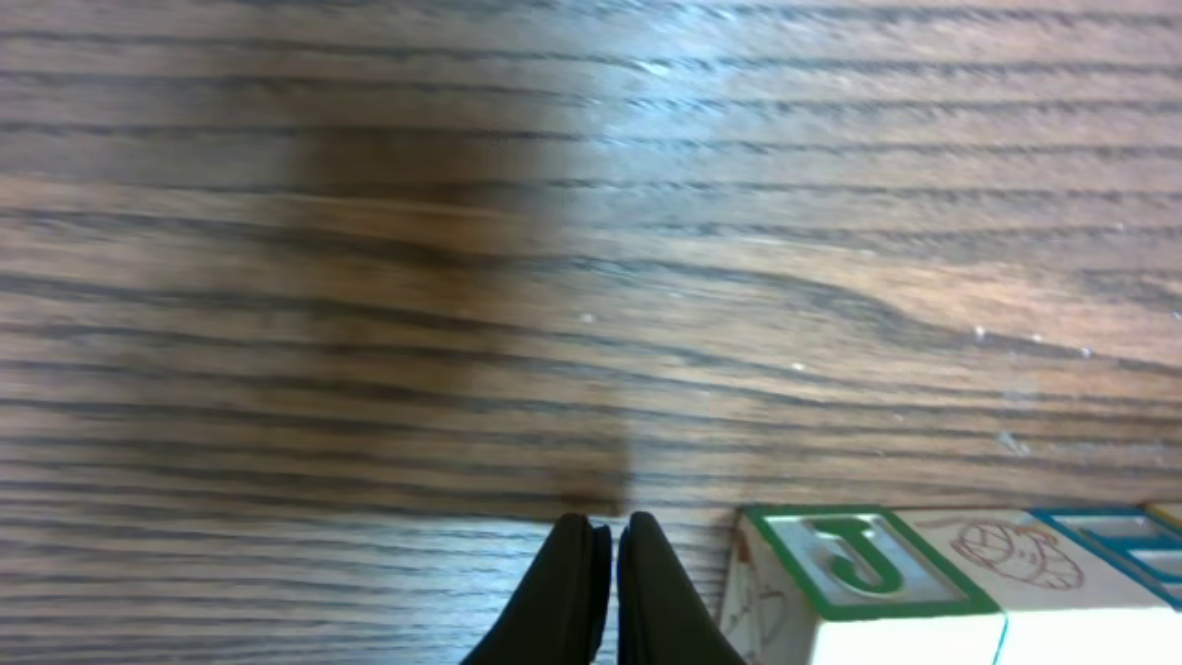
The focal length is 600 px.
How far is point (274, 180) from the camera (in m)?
0.082
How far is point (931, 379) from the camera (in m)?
0.109
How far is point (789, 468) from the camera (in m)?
0.108
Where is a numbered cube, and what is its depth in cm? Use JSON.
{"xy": [846, 593], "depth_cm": 8.7}
